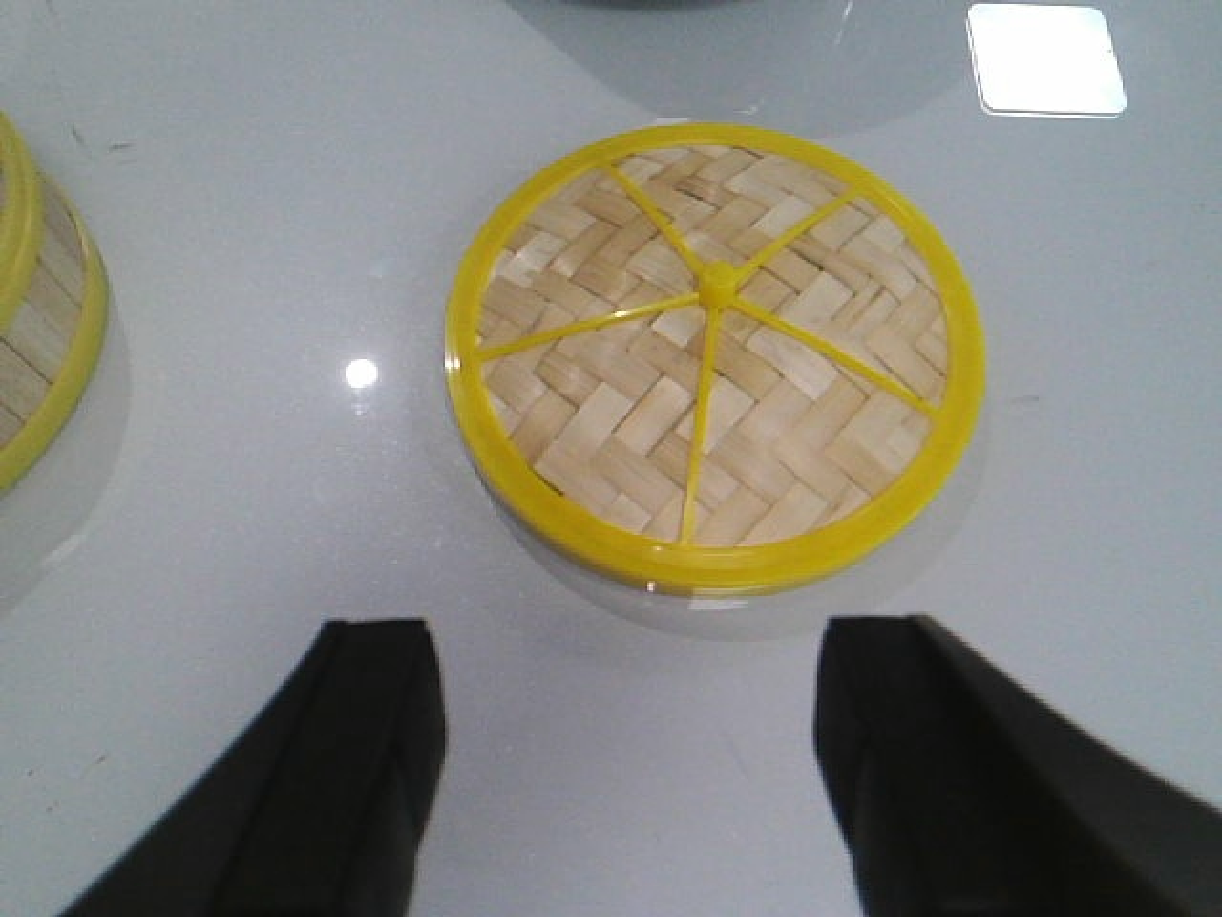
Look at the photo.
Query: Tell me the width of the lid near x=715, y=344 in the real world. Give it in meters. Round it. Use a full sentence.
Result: From the image, the width of the lid near x=715, y=344 is estimated at 0.22 m.
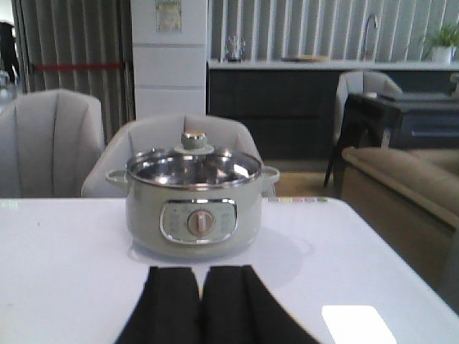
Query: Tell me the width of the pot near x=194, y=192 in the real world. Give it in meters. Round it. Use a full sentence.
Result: From the image, the width of the pot near x=194, y=192 is estimated at 0.25 m.
